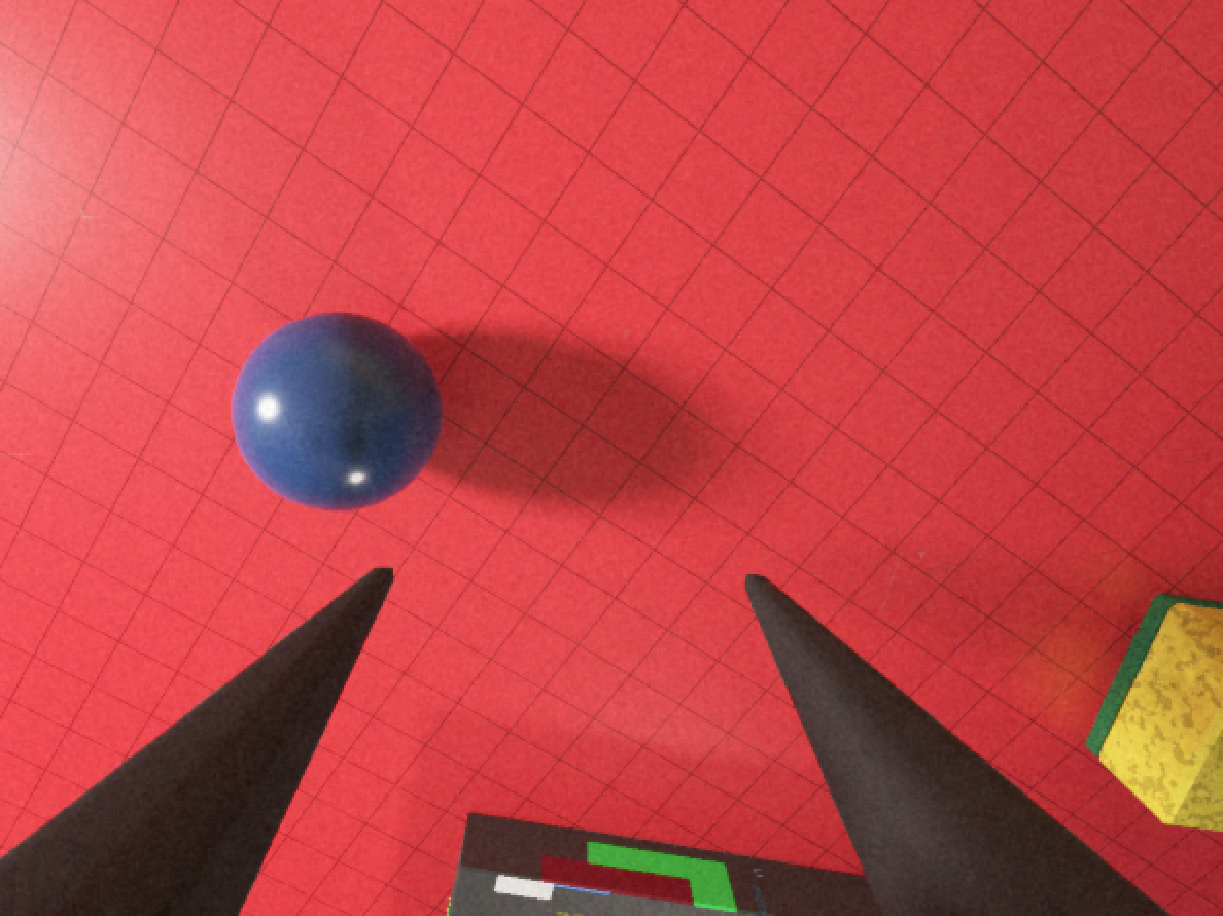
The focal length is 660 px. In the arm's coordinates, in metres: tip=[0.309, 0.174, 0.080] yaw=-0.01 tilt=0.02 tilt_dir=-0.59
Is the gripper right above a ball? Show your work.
Ball: pixel (336, 412)
Where the gripper would land: (566, 480)
Offset right in the picture: about -0.057 m
Offset up in the picture: about 0.038 m
Picture right, in the arm's axes = (cos(yaw), sin(yaw)) = (cos(-0.01), sin(-0.01)) = (1.000, -0.010)
Picture up, in the arm's axes = (-sin(yaw), cos(yaw)) = (0.010, 1.000)
Move = offset right * picture right + offset up * picture up = -0.057 * (1.000, -0.010) + 0.038 * (0.010, 1.000) = (-0.057, 0.039) m
Goal = tip + move = (0.309, 0.174) + (-0.057, 0.039) = (0.252, 0.213) m
Length of the move = sqrt((-0.057)^2 + 0.039^2) = 0.069 m
Lined up (within 0.02 m)? 0.069 >= 0.02, so no
